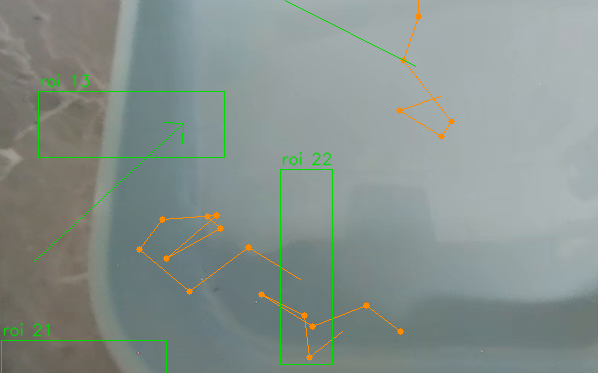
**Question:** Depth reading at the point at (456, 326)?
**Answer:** 0.103 meters

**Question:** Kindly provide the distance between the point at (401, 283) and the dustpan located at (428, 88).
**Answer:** 0.042 meters

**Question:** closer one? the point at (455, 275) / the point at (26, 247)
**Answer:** the point at (455, 275)

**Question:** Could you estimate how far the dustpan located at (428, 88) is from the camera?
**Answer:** 0.111 meters

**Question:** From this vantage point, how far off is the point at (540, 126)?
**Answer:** 0.104 meters

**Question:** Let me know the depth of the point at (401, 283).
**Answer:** 0.107 meters

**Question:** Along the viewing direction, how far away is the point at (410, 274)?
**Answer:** 0.107 meters

